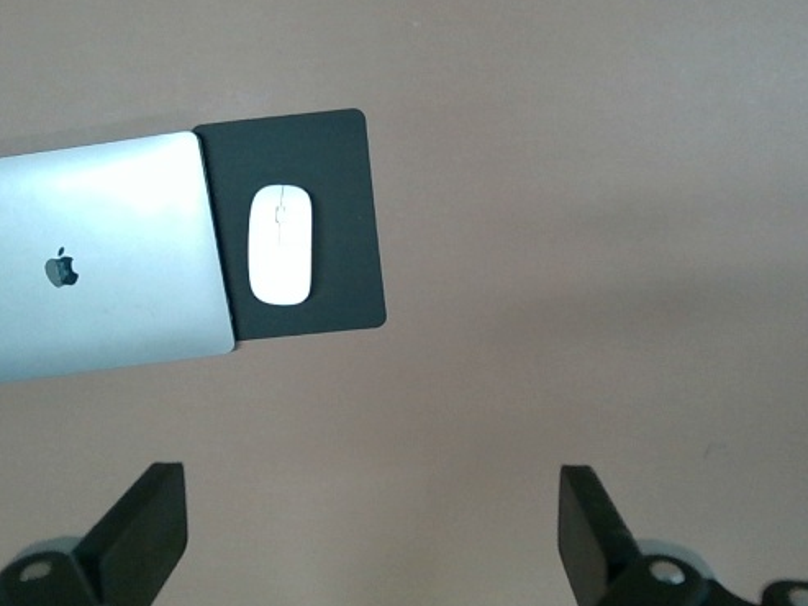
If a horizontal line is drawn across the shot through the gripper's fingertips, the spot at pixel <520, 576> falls below it.
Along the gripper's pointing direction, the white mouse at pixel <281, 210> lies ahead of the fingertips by 0.42 m.
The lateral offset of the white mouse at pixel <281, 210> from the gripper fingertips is 0.11 m to the left.
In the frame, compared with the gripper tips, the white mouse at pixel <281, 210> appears higher.
